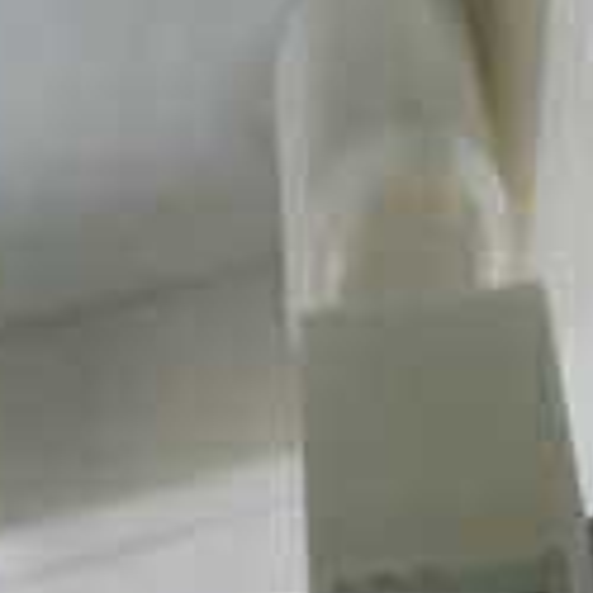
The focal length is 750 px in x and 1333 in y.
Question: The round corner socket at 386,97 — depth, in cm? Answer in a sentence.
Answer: The round corner socket at 386,97 lies at roughly 10.2 cm from the camera.

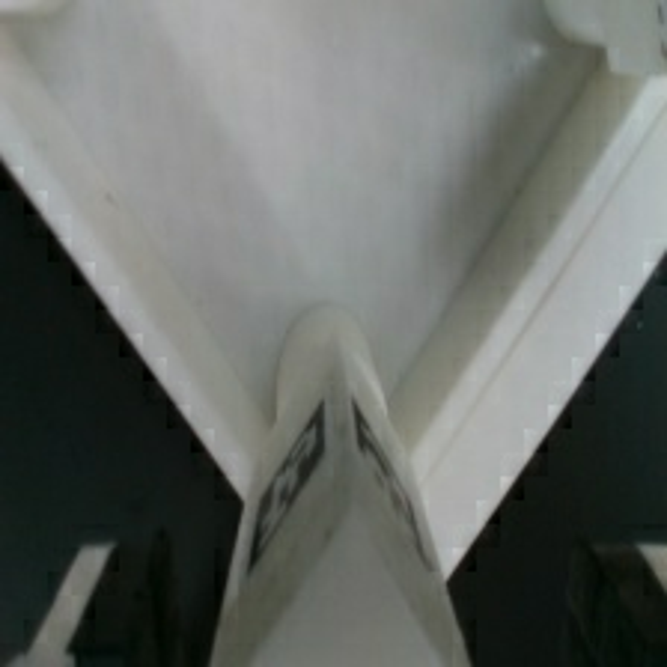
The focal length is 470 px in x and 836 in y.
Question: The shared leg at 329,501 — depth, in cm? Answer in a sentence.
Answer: The shared leg at 329,501 lies at roughly 7.2 cm from the camera.

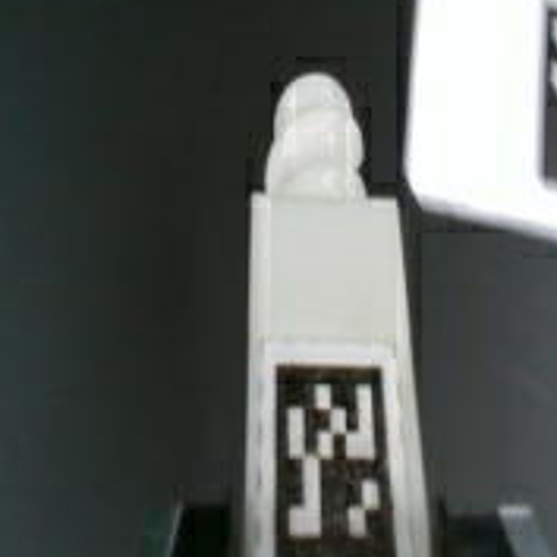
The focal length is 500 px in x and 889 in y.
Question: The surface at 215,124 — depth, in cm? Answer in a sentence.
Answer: The surface at 215,124 lies at roughly 19.1 cm from the camera.

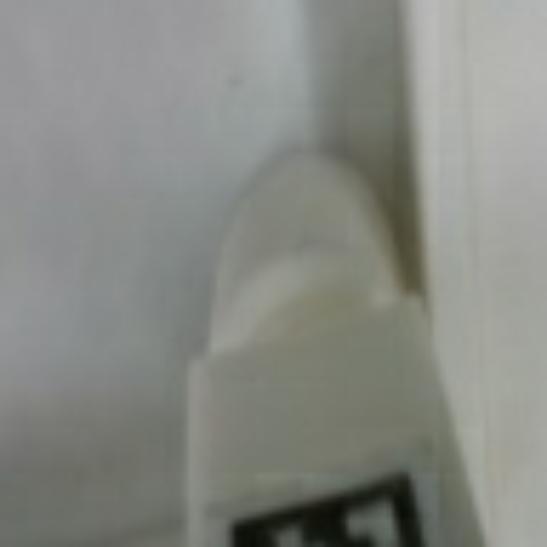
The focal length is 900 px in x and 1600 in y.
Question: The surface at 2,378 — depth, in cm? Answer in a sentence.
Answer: The surface at 2,378 lies at roughly 16.4 cm from the camera.

